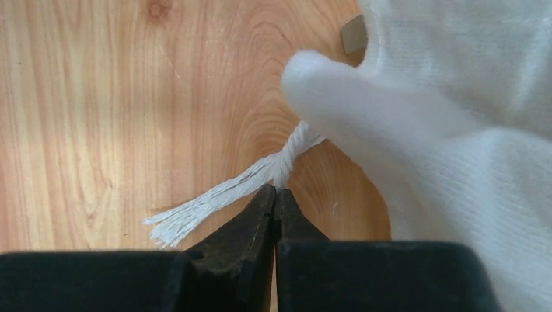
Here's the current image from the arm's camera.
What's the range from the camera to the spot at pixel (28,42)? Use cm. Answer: ~14.3 cm
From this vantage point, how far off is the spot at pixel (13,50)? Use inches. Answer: ~5.6 in
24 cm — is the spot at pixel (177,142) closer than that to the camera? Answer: yes
